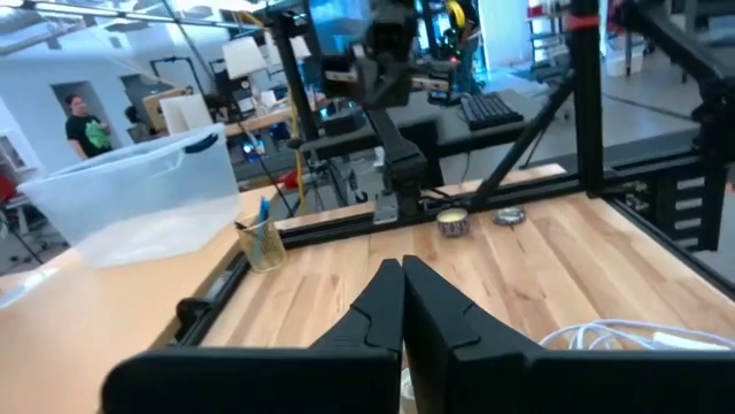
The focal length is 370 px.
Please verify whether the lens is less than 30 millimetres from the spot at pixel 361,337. no
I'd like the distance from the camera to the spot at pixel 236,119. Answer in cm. around 239.6 centimetres
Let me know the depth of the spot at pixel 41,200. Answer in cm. around 88.7 centimetres
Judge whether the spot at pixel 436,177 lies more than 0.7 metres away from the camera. yes
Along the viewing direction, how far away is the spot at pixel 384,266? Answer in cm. around 9.6 centimetres
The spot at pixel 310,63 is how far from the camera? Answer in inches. around 44.9 inches
